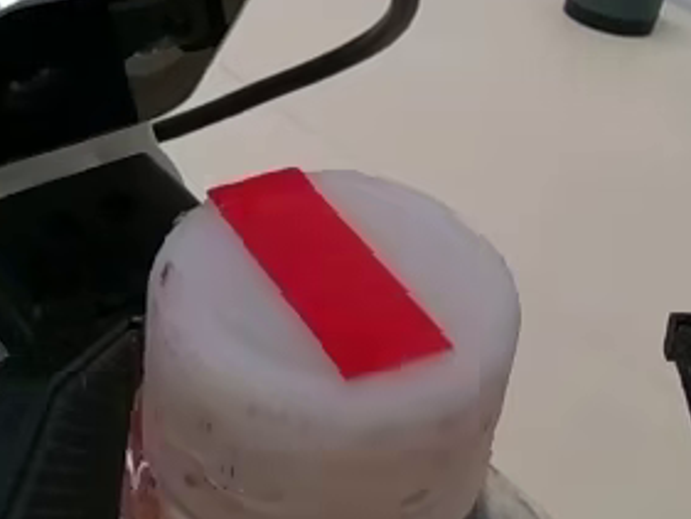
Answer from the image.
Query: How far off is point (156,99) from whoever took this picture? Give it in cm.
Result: 15.0 centimetres
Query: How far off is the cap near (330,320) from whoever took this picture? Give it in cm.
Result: 10.6 centimetres
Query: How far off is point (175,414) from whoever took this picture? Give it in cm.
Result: 10.6 centimetres
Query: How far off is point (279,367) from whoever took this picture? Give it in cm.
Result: 10.1 centimetres
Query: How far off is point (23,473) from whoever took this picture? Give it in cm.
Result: 6.9 centimetres
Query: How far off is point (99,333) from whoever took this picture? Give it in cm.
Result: 9.3 centimetres
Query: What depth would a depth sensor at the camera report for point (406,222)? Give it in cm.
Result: 11.9 centimetres
